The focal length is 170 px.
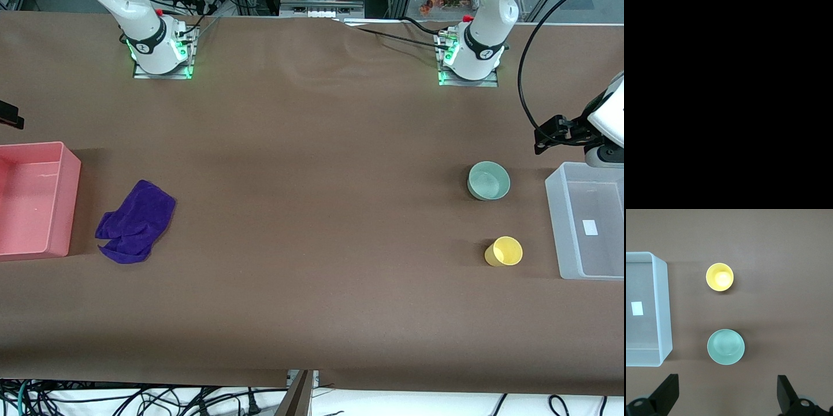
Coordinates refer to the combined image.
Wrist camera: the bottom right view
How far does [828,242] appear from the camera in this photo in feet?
1.679

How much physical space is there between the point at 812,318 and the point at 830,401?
0.325m

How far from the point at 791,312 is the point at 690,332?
351 mm

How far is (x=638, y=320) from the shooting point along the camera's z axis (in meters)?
0.590

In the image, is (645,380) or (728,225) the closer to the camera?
(728,225)

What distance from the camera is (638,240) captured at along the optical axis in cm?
55.3

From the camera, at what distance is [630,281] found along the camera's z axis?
1.879 ft

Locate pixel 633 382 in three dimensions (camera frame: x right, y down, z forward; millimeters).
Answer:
(-353, 259, 628)

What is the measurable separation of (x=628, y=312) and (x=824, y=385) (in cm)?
73.9

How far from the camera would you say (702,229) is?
0.535 metres

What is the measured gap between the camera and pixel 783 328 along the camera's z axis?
0.561m

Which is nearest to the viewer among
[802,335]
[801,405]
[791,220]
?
[801,405]

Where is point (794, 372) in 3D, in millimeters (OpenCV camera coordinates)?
(234, 214, 580)

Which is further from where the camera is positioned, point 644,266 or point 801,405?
point 644,266

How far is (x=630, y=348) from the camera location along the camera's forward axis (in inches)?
23.93

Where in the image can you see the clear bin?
[632, 312]

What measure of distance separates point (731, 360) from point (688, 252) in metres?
0.380

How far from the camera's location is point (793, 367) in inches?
22.74
